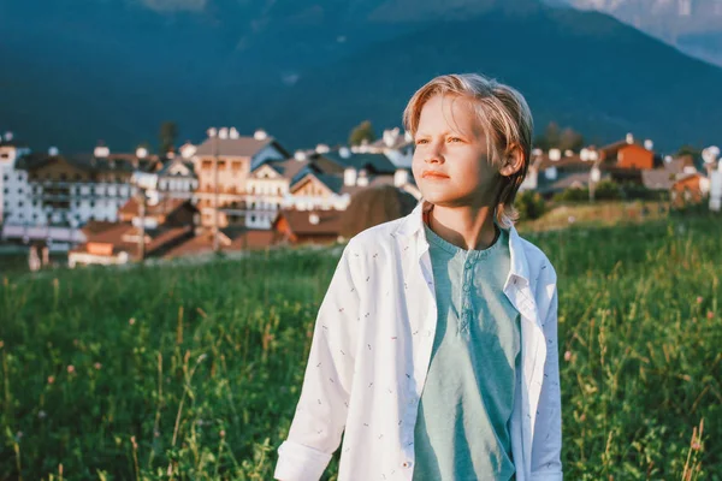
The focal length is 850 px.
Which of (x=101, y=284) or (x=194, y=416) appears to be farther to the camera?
(x=101, y=284)

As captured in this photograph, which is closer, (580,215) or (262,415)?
(262,415)

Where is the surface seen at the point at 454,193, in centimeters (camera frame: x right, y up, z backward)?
(23, 12, -207)

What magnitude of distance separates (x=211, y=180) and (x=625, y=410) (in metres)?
62.6

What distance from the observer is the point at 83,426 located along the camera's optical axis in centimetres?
412

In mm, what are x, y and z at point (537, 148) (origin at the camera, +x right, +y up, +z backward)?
(13968, 7294, -67375)

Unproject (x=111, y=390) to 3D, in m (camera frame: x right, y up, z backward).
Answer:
(-1.32, -0.79, -4.50)

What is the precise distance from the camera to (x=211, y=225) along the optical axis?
62.7 metres

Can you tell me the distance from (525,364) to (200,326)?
12.2 feet

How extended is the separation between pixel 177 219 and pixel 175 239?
1232 cm

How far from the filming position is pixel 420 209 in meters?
2.11

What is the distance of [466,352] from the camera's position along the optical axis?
6.57ft

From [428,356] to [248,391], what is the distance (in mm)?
2490

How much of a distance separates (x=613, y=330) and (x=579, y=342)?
326 millimetres

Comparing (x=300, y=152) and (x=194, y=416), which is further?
(x=300, y=152)

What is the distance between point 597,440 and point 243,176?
6089 centimetres

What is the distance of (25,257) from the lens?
62750 mm

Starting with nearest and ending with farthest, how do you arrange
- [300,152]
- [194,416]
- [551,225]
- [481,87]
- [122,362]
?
[481,87]
[194,416]
[122,362]
[551,225]
[300,152]

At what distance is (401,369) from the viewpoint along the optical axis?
1979 mm

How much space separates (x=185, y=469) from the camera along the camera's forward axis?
3.15m

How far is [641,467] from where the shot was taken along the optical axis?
3.49 m

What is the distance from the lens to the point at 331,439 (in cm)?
207

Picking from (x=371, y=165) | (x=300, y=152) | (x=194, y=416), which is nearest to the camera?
(x=194, y=416)
